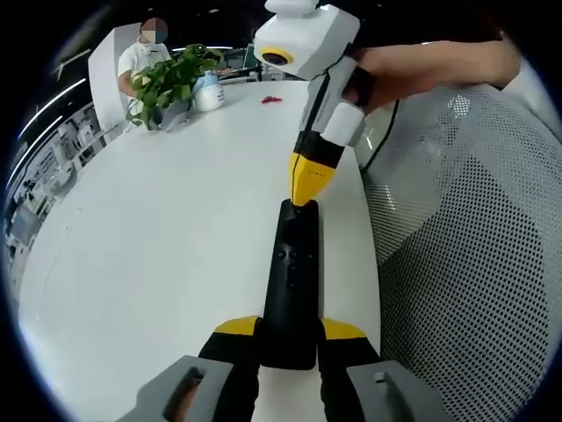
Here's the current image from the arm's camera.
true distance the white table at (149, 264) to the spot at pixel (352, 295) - 20.5 centimeters.
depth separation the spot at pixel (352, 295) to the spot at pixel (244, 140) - 18.4 centimeters.
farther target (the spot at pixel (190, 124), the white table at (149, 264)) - The spot at pixel (190, 124).
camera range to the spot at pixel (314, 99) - 13.8 centimeters.
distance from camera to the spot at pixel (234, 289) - 14.5 centimeters.
